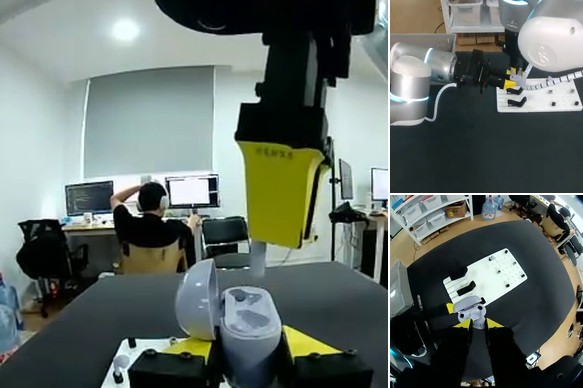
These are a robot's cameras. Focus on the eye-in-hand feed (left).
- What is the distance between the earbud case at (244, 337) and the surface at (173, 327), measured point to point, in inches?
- Around 13.6 inches.
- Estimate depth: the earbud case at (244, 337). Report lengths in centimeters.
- Around 8.9 centimeters.
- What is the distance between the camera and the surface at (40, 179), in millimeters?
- Around 2530 millimeters.
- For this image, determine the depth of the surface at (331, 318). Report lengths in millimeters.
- Around 353 millimeters.
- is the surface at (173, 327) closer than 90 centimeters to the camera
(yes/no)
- Yes.
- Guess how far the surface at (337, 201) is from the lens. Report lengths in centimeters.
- Around 241.9 centimeters.
